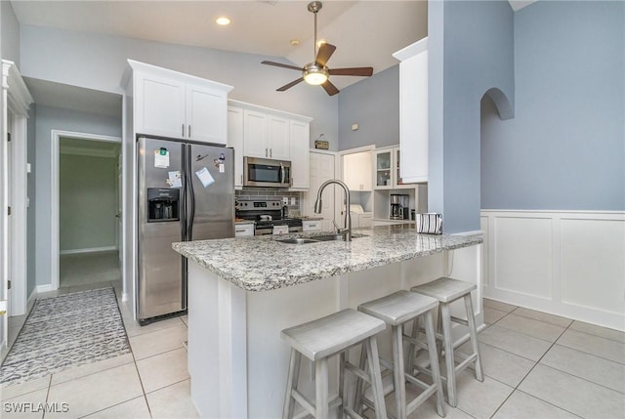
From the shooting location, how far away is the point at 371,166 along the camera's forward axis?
203 inches

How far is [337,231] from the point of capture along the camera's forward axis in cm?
210

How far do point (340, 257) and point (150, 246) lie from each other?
2.18 meters

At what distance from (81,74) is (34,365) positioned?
2742mm

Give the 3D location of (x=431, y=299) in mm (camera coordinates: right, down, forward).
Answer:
(626, 474, 1499)

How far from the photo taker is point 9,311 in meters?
2.62

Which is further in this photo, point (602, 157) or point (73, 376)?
point (602, 157)

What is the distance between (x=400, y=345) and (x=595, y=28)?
3.46 meters

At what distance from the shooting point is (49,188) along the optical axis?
3479mm

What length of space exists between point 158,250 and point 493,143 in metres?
3.83

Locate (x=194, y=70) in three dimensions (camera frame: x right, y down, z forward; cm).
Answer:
(-154, -181, 371)

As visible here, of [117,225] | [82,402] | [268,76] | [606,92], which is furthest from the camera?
[117,225]

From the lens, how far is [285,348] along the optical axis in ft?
4.38

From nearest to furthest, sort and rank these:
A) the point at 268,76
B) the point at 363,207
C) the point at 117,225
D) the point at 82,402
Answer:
1. the point at 82,402
2. the point at 268,76
3. the point at 363,207
4. the point at 117,225

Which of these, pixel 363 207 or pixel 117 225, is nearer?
pixel 363 207

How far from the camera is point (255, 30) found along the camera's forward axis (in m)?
3.55

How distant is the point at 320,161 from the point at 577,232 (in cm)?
351

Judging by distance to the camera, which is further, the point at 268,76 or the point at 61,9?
the point at 268,76

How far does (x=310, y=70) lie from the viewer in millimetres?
2711

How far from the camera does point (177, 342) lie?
230cm

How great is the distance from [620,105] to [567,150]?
490 mm

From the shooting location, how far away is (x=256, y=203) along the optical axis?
172 inches

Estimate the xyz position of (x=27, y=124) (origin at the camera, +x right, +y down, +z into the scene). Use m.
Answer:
(-3.12, -0.93, 3.12)
